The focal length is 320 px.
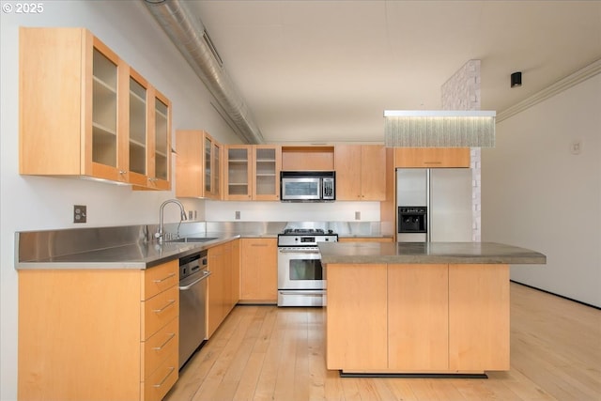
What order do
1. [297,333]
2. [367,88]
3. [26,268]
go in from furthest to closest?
[367,88], [297,333], [26,268]

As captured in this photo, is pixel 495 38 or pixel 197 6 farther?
pixel 495 38

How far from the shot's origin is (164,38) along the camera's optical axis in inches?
122

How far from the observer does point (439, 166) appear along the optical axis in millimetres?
3867

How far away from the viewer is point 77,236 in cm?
194

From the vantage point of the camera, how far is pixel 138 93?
83.0 inches

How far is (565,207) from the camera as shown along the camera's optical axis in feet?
13.8

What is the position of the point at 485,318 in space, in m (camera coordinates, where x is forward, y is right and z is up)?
(2.21, 1.29, -0.82)

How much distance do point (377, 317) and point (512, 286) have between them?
396cm

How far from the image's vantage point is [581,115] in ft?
13.1

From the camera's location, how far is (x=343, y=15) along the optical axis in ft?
9.02

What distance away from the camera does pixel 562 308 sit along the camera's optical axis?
3811mm

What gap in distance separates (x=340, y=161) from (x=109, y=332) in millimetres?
3467

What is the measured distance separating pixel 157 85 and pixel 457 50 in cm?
303

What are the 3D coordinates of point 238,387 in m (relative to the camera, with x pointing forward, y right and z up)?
(2.13, -0.41, -1.25)

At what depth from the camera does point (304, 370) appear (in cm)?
235

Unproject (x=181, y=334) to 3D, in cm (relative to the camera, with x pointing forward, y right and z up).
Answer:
(221, -82, -93)

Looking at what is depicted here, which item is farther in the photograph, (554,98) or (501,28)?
(554,98)

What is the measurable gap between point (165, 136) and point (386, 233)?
9.78 ft

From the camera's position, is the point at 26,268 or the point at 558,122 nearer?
the point at 26,268

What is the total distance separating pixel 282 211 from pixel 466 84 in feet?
9.58

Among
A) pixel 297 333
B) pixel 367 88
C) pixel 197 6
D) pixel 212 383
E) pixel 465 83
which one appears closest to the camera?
pixel 212 383

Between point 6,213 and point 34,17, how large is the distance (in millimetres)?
1033
